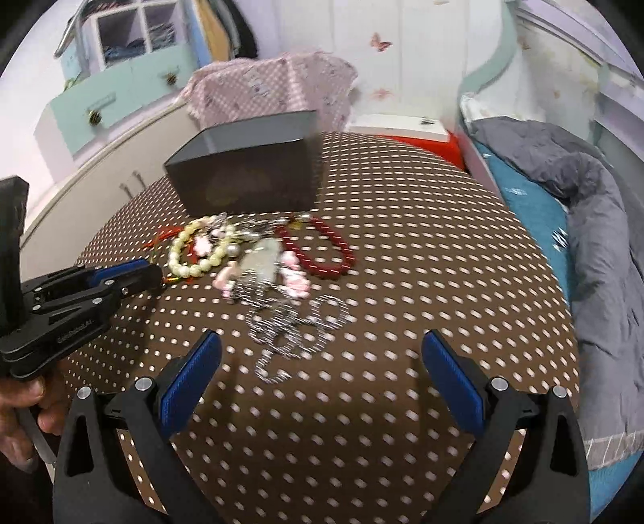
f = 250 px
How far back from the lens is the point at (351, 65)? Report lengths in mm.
1051 mm.
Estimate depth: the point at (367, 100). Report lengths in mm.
1294 mm.
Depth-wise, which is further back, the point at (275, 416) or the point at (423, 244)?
The point at (423, 244).
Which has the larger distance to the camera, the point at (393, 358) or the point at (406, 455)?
The point at (393, 358).
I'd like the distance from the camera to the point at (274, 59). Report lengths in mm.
667 mm.
